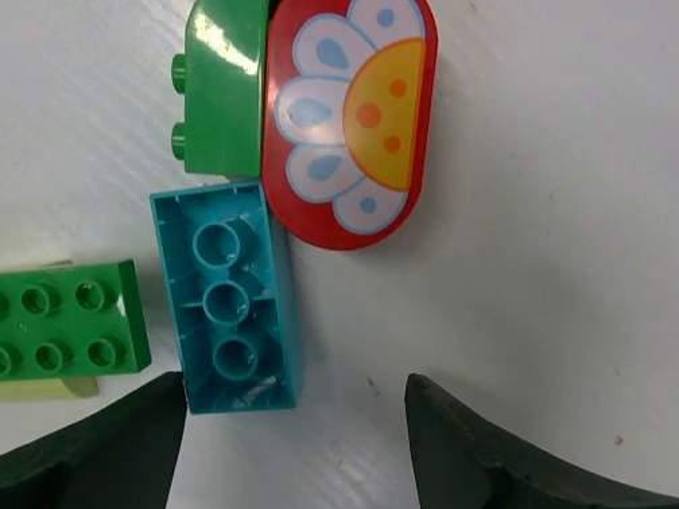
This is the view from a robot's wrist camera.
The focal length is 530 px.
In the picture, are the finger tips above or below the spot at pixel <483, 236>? Below
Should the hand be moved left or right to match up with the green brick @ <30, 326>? Left
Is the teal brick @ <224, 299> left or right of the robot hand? Left
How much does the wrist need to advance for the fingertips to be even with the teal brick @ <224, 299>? 16 mm
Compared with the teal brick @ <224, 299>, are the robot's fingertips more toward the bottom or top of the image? Bottom
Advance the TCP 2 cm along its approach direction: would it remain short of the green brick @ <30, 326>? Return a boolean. False
